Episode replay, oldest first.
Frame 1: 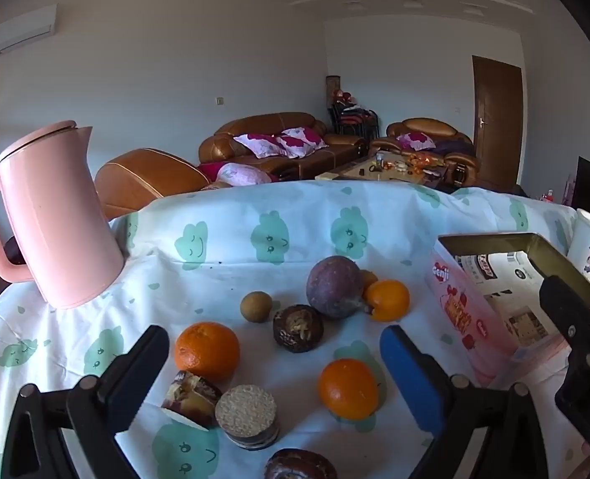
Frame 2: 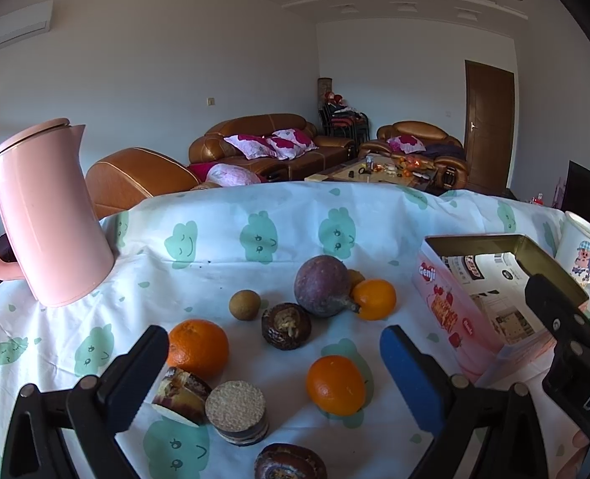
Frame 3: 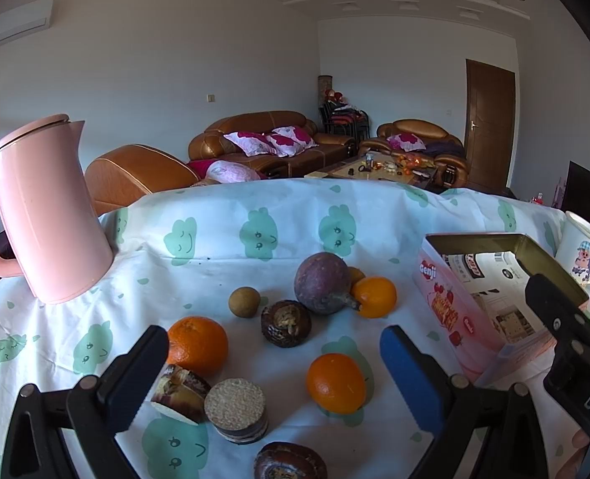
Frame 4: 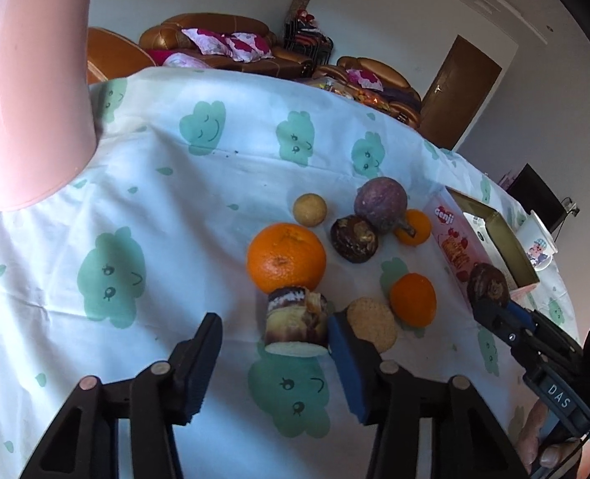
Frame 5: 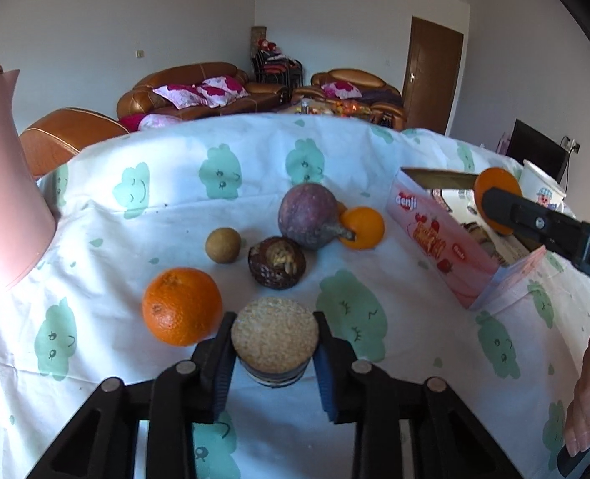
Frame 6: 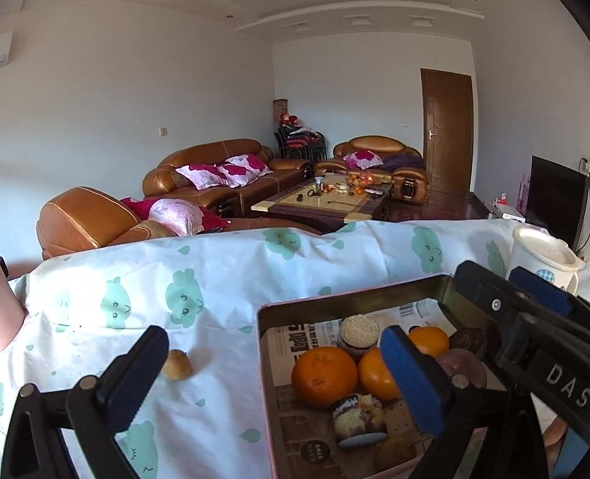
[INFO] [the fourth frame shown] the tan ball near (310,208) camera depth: 0.19 meters.
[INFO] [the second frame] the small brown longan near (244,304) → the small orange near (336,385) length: 0.10 meters.
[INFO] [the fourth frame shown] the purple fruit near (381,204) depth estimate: 0.20 meters.
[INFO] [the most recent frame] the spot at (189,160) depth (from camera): 2.46 meters.
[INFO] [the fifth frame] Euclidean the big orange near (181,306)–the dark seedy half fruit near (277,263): 0.07 meters.
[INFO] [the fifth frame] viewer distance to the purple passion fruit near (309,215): 0.17 meters.
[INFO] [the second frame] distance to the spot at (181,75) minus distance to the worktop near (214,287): 1.76 meters.
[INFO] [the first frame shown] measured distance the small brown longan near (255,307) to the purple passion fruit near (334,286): 0.07 meters.
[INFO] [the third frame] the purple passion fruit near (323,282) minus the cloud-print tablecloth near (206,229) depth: -0.11 meters.
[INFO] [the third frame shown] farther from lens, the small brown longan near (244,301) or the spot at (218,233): The spot at (218,233).
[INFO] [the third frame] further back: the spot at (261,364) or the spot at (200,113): The spot at (200,113).
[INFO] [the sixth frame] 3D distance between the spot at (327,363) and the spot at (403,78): 4.51 meters.
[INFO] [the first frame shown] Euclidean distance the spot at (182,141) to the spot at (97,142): 0.89 meters.
